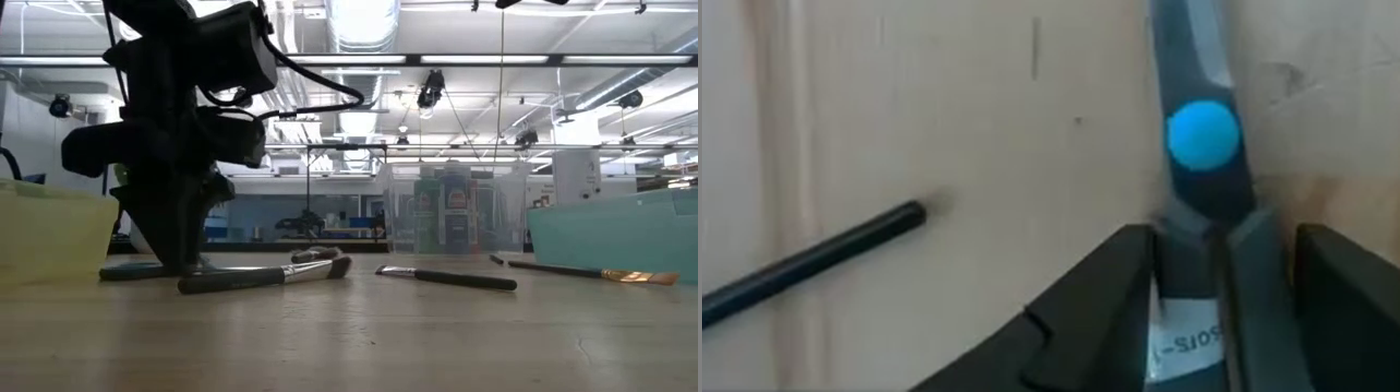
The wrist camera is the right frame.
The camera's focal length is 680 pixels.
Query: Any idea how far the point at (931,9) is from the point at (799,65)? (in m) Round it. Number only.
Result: 0.02
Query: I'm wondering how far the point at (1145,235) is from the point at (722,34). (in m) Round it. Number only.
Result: 0.07
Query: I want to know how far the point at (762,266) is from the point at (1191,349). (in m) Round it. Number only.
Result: 0.07
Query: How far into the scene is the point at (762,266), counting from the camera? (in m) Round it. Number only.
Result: 0.12
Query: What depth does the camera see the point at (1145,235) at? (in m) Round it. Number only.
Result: 0.10
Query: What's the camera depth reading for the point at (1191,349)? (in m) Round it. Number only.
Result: 0.11
